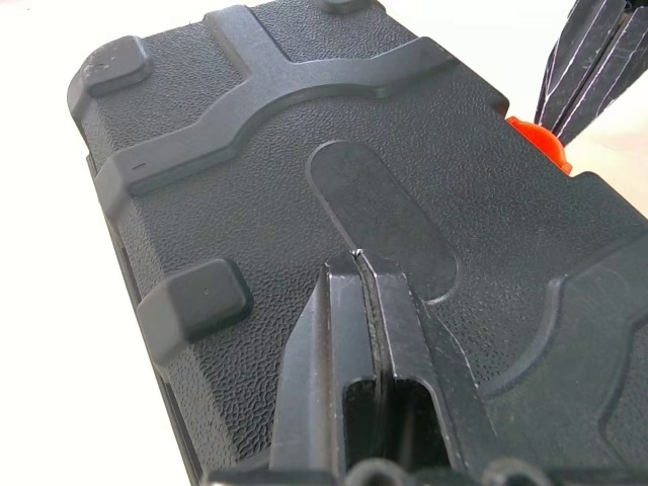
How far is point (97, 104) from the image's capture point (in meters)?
0.157

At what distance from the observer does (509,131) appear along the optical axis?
15.1cm

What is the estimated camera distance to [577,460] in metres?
0.094

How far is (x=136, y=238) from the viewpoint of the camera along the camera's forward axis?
13.0cm

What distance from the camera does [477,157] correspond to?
0.145 meters

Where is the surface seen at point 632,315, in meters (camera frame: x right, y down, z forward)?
(0.090, 0.020, 0.115)

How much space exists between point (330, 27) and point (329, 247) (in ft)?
0.334

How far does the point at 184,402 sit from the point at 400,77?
0.144 m

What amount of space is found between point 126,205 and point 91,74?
0.066 m

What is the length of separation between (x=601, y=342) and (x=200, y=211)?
0.129 meters

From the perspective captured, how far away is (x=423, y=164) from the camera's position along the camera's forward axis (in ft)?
0.474

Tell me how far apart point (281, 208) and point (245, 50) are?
0.073 m

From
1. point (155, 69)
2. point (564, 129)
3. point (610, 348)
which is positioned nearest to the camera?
point (610, 348)

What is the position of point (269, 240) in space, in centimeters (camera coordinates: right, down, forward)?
(-1.7, -0.2, 13.0)

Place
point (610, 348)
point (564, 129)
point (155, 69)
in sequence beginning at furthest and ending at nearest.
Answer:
point (155, 69) → point (564, 129) → point (610, 348)

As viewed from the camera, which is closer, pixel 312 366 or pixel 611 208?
pixel 312 366

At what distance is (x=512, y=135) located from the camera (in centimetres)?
15.0

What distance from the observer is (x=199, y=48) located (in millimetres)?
164

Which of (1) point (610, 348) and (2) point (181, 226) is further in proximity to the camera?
(2) point (181, 226)

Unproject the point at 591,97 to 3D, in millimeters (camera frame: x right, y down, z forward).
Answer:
(89, -49, 130)

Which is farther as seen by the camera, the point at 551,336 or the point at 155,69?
the point at 155,69

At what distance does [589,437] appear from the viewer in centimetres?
9.7

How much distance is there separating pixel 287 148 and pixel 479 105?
0.259ft
